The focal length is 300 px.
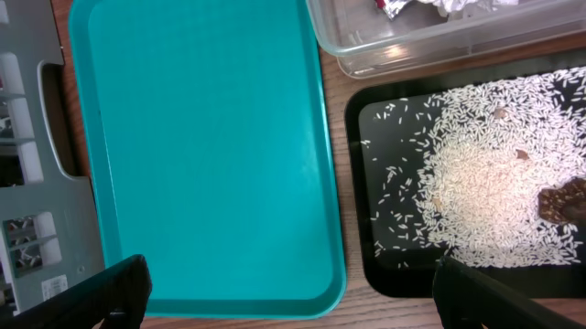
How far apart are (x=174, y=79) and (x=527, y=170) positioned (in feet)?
1.221

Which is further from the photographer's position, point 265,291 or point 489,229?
point 265,291

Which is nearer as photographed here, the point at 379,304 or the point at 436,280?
the point at 436,280

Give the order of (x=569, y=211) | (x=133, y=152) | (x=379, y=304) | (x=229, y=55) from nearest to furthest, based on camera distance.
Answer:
(x=569, y=211) → (x=379, y=304) → (x=229, y=55) → (x=133, y=152)

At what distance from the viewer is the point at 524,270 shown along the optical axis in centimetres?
26.4

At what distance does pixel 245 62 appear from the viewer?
0.324 metres

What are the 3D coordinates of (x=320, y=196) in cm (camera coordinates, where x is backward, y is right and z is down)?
(-31.1, 3.1, 3.5)

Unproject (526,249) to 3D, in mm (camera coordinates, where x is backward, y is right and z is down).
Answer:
(-262, 211, 76)

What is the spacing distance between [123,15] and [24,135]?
0.184m

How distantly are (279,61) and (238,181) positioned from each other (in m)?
0.138

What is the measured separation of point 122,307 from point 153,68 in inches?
13.28

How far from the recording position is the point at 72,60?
39.2cm

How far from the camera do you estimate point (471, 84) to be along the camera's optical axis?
0.266 m

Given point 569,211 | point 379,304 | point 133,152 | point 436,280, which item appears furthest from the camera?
point 133,152

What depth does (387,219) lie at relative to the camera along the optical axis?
29.4cm

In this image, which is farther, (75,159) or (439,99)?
(75,159)

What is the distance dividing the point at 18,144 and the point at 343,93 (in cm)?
37.0

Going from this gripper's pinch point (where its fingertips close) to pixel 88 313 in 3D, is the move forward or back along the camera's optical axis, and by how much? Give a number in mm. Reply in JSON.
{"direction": "back", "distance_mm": 27}

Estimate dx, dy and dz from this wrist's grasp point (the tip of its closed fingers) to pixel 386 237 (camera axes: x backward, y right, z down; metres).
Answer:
(-0.200, 0.096, 0.039)

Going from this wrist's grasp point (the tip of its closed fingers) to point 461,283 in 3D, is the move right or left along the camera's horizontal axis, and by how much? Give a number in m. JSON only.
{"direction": "right", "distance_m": 0.047}

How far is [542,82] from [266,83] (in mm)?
251

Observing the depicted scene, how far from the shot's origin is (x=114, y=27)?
0.368 metres

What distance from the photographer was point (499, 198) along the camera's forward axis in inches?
10.43

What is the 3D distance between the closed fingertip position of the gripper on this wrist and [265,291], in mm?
265

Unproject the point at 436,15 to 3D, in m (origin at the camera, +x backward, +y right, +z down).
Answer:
(-0.269, 0.133, -0.136)

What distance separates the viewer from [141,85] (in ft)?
1.189

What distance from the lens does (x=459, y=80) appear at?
26.8cm
